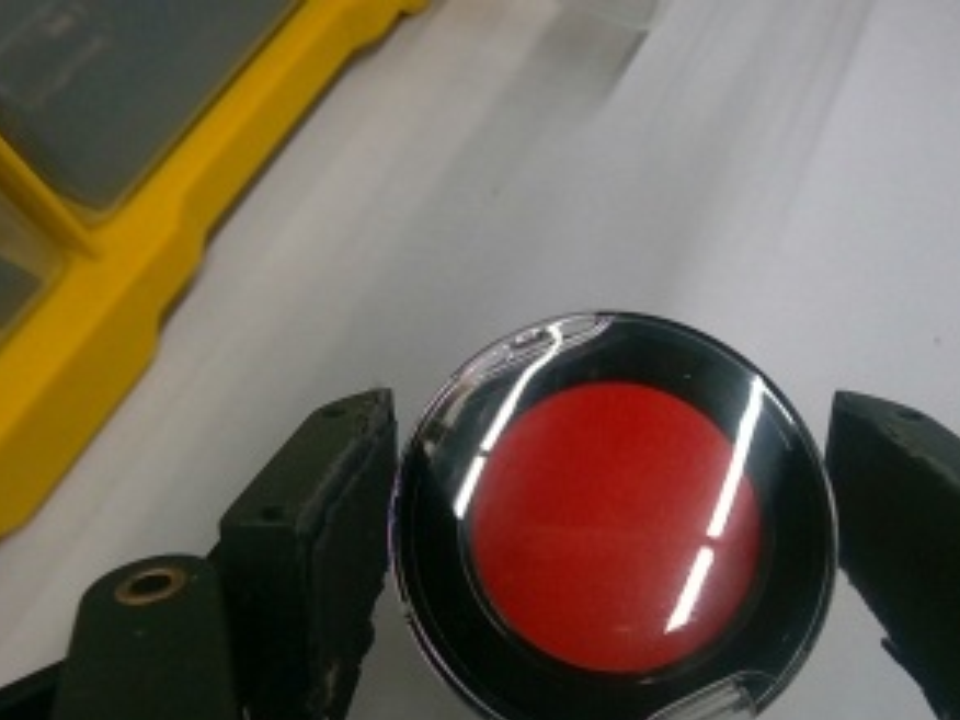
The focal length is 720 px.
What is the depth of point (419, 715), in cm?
15.0
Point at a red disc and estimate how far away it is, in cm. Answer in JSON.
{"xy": [613, 511], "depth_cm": 8.5}
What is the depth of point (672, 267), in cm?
19.7
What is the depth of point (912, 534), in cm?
8.1
